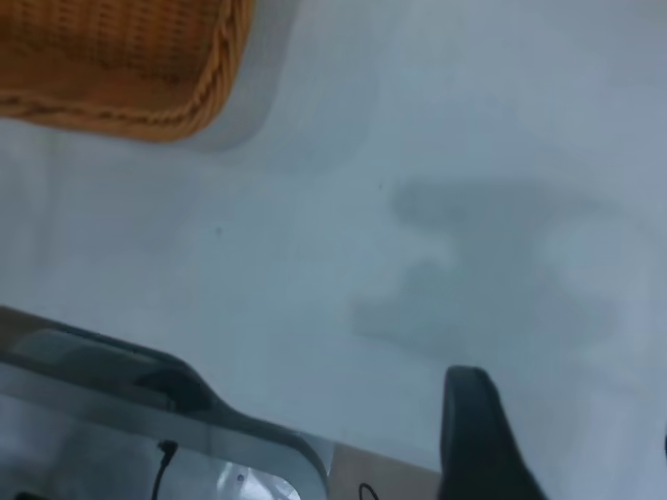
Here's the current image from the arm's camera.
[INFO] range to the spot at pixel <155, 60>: 39.0 centimeters
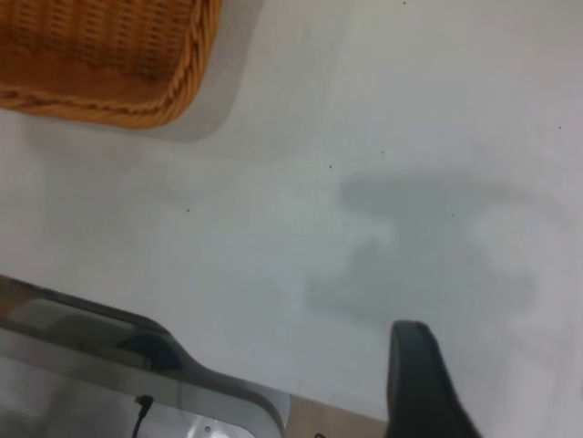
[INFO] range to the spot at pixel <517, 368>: 39.8 centimeters
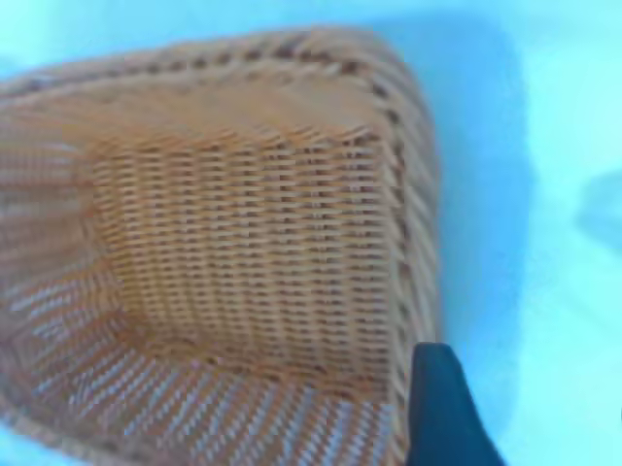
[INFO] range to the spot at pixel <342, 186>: 27.1 centimeters
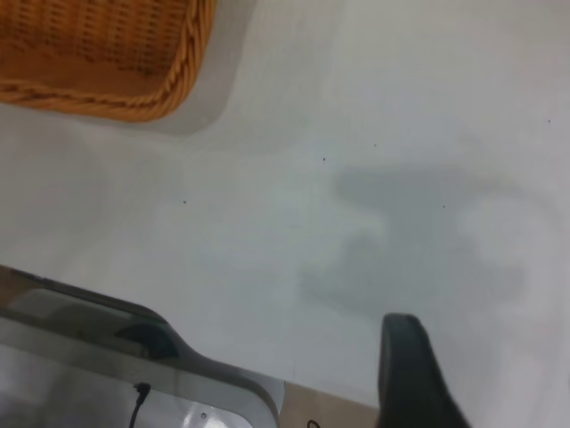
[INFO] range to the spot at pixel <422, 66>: 39.2 centimeters
